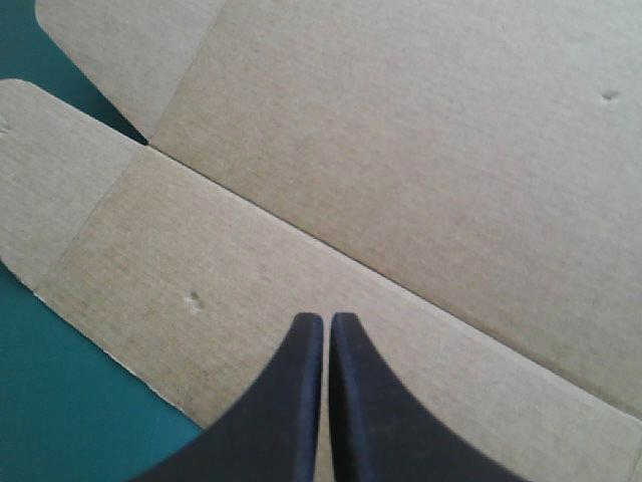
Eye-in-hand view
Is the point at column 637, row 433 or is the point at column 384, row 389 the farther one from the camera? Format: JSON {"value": "point at column 637, row 433"}
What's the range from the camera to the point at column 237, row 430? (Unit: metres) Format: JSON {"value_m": 0.071}
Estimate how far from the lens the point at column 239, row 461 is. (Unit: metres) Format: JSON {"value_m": 0.063}
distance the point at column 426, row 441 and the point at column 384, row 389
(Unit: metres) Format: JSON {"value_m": 0.016}
